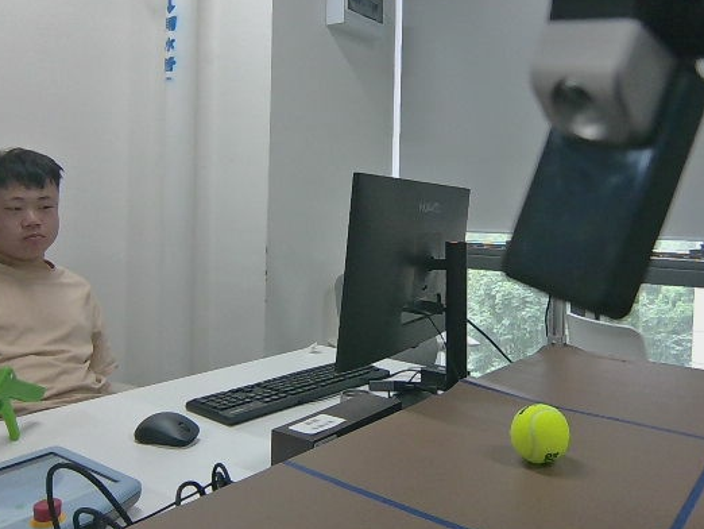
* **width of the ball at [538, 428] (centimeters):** 6.8
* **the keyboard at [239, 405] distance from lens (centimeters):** 116.4
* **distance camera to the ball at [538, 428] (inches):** 28.3
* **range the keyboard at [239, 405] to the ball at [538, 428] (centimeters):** 65.4
